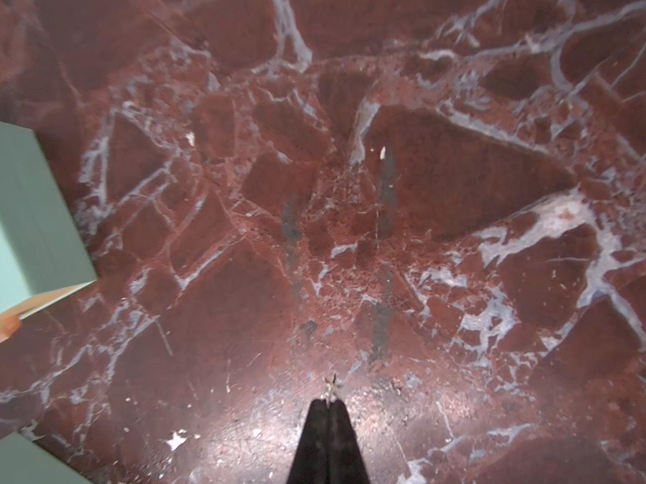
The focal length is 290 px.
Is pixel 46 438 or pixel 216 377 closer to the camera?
pixel 216 377

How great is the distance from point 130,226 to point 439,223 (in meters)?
0.170

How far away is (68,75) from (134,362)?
15.9 centimetres

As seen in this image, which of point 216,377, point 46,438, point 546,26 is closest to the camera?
point 546,26

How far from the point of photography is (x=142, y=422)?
0.180 metres

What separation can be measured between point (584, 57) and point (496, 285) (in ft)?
0.338

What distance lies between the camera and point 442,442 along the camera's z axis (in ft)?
0.505

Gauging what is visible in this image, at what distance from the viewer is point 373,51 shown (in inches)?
5.66

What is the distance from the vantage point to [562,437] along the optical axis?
145 mm

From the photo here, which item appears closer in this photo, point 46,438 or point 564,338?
point 564,338

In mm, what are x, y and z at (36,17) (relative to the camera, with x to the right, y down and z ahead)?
(-162, -119, 168)

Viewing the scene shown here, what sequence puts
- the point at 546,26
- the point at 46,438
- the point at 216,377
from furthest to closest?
the point at 46,438
the point at 216,377
the point at 546,26

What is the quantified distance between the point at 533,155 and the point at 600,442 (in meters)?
0.135

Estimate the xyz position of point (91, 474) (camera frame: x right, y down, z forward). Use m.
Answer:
(-0.149, 0.140, 0.189)

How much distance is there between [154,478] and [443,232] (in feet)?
0.721

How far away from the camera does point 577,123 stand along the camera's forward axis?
134 millimetres

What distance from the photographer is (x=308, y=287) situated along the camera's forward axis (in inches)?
6.21

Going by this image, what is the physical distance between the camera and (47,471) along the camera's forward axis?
0.184 meters

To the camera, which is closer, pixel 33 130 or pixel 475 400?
pixel 475 400

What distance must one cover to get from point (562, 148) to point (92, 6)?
252 mm

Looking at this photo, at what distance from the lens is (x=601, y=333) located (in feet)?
0.456

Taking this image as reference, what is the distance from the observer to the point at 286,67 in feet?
0.493

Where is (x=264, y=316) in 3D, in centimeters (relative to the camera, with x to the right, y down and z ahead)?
(-3.2, 3.9, 16.3)
